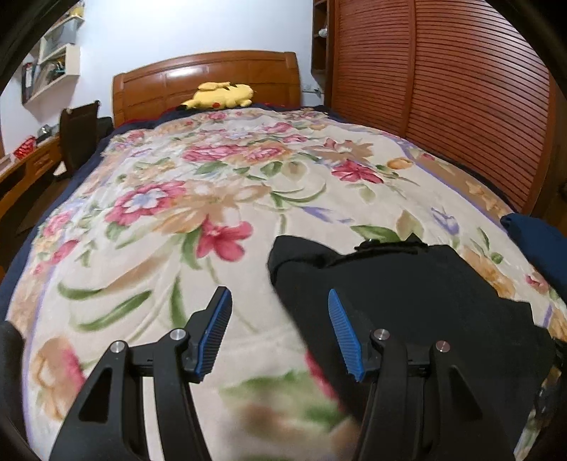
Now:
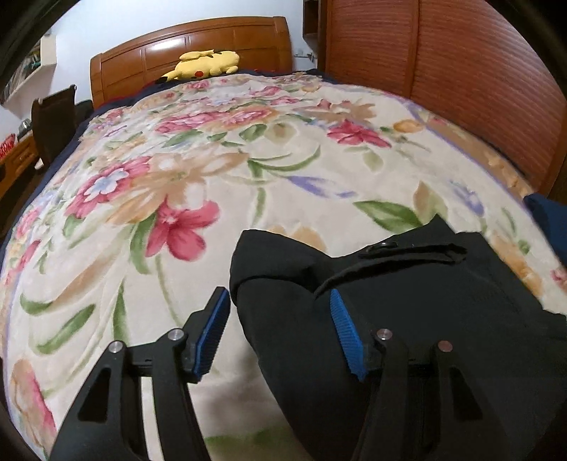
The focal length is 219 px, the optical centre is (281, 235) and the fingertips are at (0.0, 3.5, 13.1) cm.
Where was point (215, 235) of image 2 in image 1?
[251, 245]
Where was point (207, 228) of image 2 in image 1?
[244, 240]
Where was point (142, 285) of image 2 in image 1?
[196, 277]
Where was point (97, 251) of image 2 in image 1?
[149, 252]
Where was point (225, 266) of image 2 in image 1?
[260, 266]
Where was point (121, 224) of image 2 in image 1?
[169, 233]
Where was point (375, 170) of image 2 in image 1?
[368, 201]
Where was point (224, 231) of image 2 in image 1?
[257, 242]
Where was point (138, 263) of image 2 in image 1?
[190, 262]
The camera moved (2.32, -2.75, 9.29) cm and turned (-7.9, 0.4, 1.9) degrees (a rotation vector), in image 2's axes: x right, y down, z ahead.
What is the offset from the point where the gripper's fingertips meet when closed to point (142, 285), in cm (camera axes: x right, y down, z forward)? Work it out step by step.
Same point in image 1: (196, 277)
Lens distortion: too large to triangulate
Estimated depth ≈ 17.7 cm
Right of the camera ≈ -13.5 cm
Down from the camera ≈ 4.8 cm
From the fingertips = (right, down, depth) − fingertips = (-13.5, 4.8, 17.7) − (0.0, 3.5, 13.1) = (-13.5, 1.3, 4.6) cm
Between the fingers? no
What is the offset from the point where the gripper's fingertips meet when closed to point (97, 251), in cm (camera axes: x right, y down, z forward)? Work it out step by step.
Same point in image 1: (149, 252)
Lens distortion: too large to triangulate
Estimated depth ≈ 20.1 cm
Right of the camera ≈ -23.1 cm
Down from the camera ≈ 2.0 cm
From the fingertips = (right, down, depth) − fingertips = (-23.1, 2.0, 20.1) − (0.0, 3.5, 13.1) = (-23.1, -1.5, 7.0) cm
Between the fingers? no
